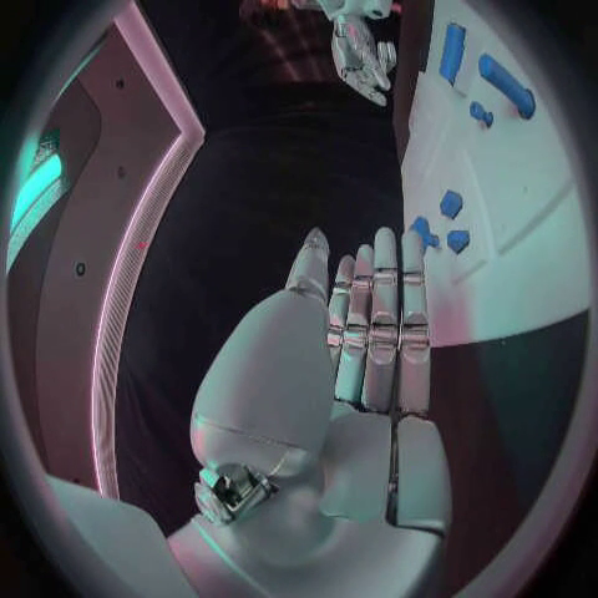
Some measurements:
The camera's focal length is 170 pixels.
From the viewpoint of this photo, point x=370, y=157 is 77 cm away.
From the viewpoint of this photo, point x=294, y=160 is 88 cm away.
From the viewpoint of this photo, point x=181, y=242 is 97 cm away.
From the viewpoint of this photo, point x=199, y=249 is 90 cm away.
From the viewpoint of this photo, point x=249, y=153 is 101 cm away.
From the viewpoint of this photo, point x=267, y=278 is 74 cm away.
